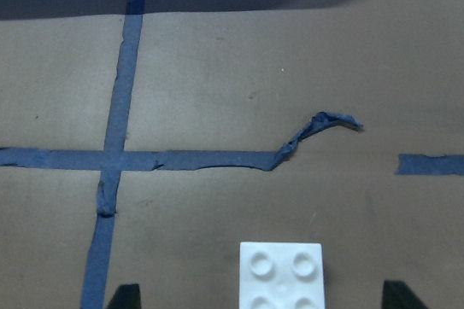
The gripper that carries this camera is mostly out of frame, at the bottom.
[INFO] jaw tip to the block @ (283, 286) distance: 1.5 cm
